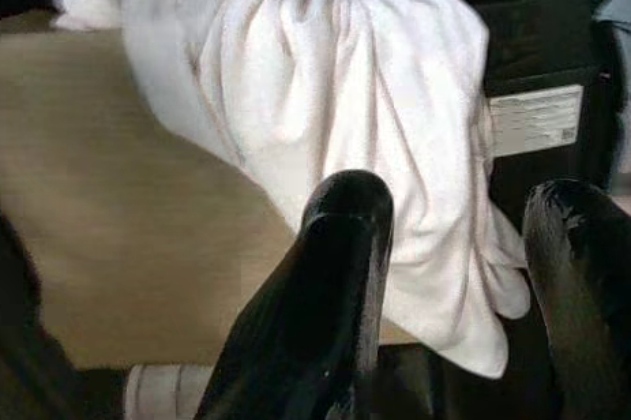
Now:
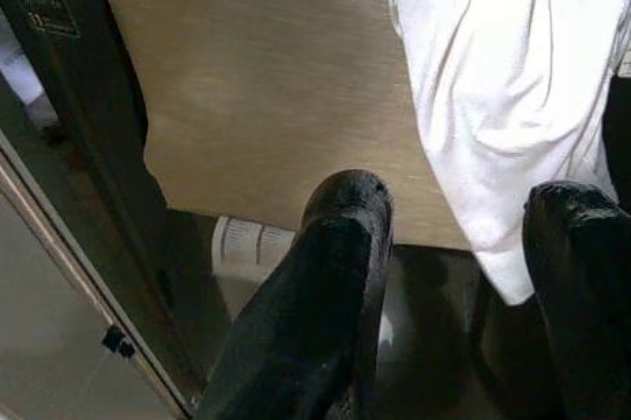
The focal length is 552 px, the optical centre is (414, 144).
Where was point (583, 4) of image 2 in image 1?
[432, 105]
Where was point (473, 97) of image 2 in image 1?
hidden
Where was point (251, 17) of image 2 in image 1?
[122, 165]
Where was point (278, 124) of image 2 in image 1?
[173, 261]
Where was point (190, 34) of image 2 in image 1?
[64, 191]
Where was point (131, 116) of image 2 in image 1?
[21, 278]
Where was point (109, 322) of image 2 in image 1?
out of view
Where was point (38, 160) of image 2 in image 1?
out of view
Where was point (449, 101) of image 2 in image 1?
hidden
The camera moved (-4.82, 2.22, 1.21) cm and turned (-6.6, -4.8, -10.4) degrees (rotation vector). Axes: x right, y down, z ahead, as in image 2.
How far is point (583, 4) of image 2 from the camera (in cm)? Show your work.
Same point in image 1: (432, 105)
Lens distortion: small
Corrected for the turn = (432, 105) rotated by (6.6, 4.8, 10.4) degrees = (492, 48)
Disparity in x = 492 - 583 = -91 px
Pixels from centre = 492 - 414 = 78 px
Depth = (focal length · move right - pixels from centre · move ahead) / disparity = (552 · (-4.82) - 78 · 1.21) / (-91) = (-2660.64 - 94.38) / (-91) = -2755.02 / (-91) = 30.3 cm
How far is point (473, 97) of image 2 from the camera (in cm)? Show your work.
Same point in image 1: hidden, so can't triangulate
Depth by eye ≈ 31.0 cm
